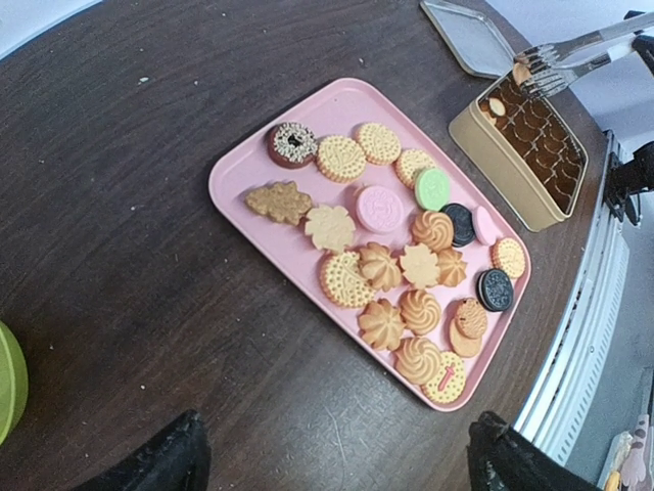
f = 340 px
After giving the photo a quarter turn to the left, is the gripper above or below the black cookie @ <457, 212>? Below
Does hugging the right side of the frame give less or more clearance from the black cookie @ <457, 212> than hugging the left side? Less
